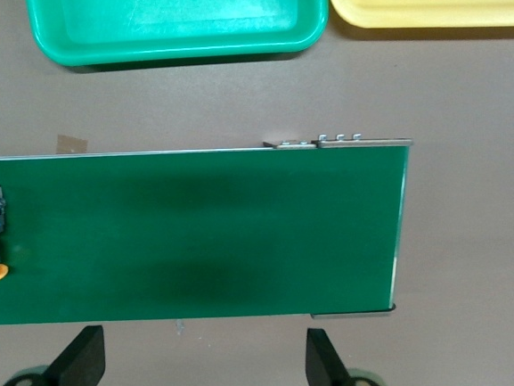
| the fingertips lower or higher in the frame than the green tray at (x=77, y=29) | Lower. |
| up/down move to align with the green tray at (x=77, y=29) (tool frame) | Up by 20.7 centimeters. |
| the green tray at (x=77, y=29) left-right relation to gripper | Left. |
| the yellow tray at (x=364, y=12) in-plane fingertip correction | Right by 12.5 centimeters, up by 21.3 centimeters. |
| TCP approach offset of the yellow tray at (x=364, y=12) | 14.9 centimeters. |
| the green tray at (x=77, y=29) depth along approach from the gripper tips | 17.3 centimeters. |
